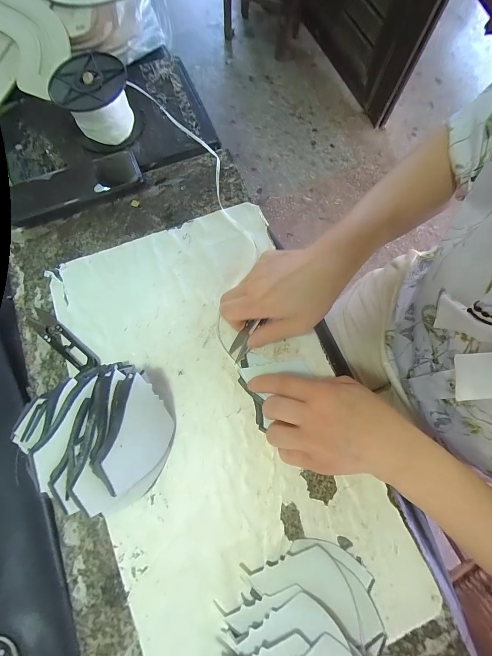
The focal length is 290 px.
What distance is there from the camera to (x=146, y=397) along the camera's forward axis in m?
0.263

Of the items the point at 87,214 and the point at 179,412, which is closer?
the point at 179,412

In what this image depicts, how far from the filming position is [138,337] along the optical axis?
0.313 metres

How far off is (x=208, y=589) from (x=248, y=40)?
8.197ft

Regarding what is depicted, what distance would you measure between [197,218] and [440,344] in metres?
0.297

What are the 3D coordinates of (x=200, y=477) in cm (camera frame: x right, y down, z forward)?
(-4.4, 14.3, 27.4)

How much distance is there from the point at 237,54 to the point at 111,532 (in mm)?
2299

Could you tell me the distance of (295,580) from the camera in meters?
0.245

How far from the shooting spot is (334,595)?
242 millimetres

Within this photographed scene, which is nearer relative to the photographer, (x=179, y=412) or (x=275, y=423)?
(x=275, y=423)

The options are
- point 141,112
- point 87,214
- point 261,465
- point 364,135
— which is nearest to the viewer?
point 261,465

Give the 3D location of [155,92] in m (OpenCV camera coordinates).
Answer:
(-0.135, -0.350, 0.425)

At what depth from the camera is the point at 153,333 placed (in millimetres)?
314

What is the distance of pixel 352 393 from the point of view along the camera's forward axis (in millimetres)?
249

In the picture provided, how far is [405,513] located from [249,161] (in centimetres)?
145.5

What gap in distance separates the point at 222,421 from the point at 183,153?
0.356m

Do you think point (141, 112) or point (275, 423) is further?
point (141, 112)

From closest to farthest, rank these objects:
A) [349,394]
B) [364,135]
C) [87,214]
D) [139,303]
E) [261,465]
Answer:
[349,394] < [261,465] < [139,303] < [87,214] < [364,135]

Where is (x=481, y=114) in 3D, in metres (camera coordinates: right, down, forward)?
(0.215, -0.195, 0.261)

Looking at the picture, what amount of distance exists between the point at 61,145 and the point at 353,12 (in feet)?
6.305

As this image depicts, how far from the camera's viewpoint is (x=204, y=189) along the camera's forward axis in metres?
0.367

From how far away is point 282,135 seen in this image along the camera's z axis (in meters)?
1.433

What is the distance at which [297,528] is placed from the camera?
26.5 cm
